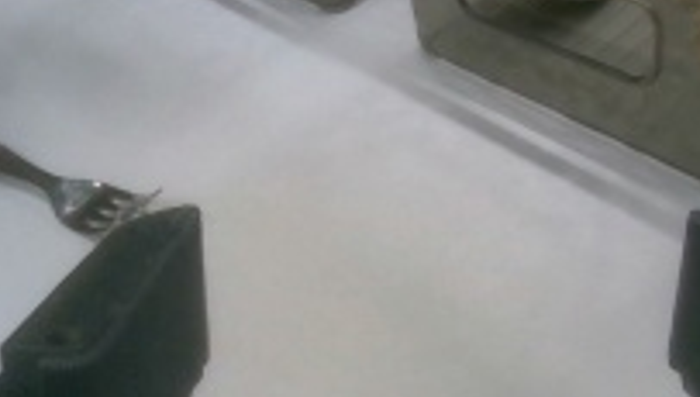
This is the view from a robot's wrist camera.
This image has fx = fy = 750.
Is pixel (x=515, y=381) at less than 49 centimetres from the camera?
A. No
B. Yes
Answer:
B
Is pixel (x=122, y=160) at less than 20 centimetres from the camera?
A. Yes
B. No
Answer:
B
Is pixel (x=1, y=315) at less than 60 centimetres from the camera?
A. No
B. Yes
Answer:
B
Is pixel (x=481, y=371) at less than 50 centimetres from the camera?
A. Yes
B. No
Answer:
A
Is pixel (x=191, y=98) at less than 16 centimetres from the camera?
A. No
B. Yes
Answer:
A
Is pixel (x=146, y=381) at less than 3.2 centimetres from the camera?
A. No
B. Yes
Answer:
A
